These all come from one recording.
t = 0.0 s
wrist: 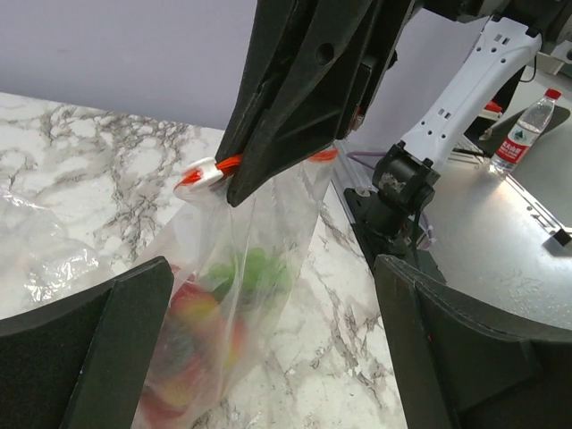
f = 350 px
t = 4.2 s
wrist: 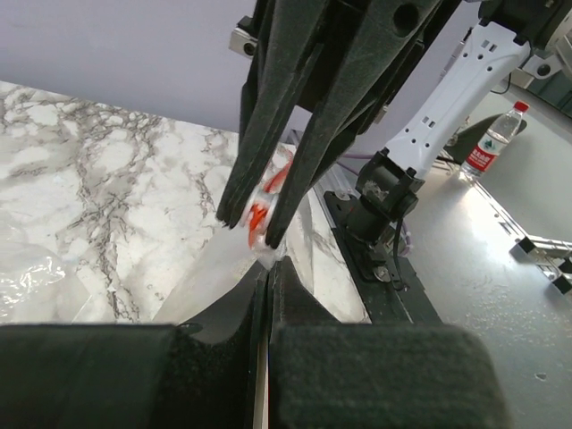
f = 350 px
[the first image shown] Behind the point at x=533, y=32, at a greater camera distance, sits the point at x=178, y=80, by 241 millimetres.
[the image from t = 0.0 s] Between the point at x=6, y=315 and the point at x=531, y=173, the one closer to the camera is the point at x=6, y=315.
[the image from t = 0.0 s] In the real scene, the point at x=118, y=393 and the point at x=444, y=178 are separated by 846 millimetres, point to point.
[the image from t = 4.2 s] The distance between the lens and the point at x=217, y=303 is 92 millimetres.
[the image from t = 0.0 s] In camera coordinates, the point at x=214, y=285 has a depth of 199 millimetres.
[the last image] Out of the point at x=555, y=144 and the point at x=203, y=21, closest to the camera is the point at x=203, y=21.
